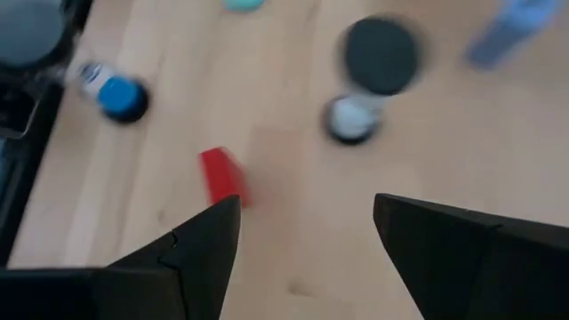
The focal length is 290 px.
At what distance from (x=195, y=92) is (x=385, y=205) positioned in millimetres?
218

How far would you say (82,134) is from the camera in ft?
0.865

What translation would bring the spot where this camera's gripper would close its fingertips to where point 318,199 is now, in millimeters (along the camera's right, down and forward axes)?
(18, 14, 125)

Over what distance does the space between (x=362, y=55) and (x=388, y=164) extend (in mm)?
113

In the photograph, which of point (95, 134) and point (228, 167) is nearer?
point (228, 167)

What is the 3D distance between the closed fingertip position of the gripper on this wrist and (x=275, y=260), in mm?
132

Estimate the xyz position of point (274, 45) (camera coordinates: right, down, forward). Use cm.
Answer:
(-0.8, -10.6, 27.1)

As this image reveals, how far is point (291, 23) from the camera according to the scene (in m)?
0.276

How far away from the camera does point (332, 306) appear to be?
0.214 meters

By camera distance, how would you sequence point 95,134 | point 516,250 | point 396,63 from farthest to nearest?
1. point 95,134
2. point 396,63
3. point 516,250

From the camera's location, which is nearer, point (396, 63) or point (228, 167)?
point (396, 63)

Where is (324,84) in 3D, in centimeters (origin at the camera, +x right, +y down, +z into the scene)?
(3.7, -6.7, 25.8)

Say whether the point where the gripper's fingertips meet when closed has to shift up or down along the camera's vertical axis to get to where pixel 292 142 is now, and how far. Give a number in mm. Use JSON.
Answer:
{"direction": "up", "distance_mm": 32}

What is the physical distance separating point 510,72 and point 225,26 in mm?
261

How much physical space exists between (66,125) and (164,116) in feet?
0.313

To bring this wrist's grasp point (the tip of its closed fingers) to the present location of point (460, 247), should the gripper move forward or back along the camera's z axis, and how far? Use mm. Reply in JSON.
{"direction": "back", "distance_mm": 46}

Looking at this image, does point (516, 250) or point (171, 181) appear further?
point (171, 181)

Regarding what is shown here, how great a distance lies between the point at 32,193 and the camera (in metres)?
0.253

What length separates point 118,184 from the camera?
0.249 metres

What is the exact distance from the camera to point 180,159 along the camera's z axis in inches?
9.88

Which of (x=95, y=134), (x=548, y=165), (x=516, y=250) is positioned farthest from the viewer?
(x=95, y=134)

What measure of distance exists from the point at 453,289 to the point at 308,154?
0.182 m

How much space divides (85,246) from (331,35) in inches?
11.15

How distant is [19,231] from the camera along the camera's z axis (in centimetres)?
24.6

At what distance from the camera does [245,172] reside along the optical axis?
244 millimetres

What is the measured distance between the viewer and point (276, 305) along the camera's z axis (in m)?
0.217

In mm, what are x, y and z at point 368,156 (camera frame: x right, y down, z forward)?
(71, -2, 240)
